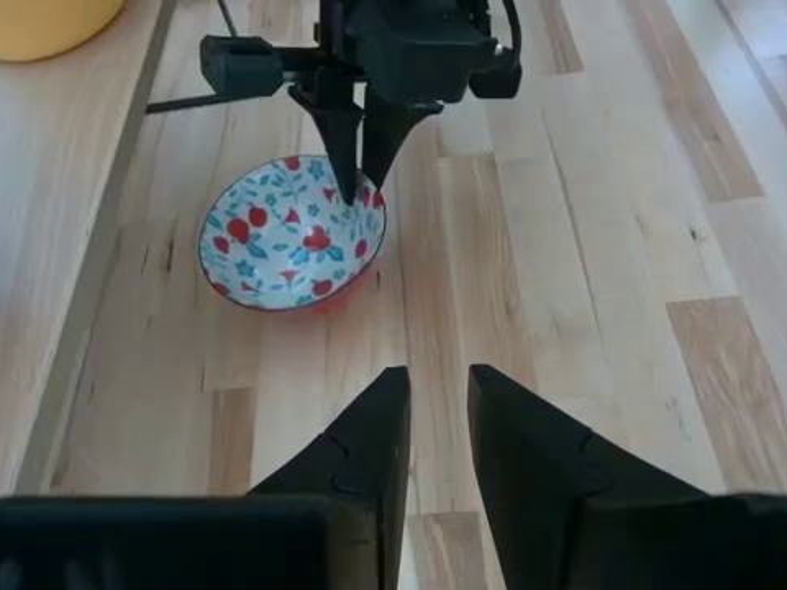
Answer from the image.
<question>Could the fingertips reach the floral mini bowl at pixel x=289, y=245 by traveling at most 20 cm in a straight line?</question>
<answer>No.</answer>
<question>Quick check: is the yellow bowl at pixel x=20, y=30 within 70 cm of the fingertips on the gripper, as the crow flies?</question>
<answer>Yes.</answer>
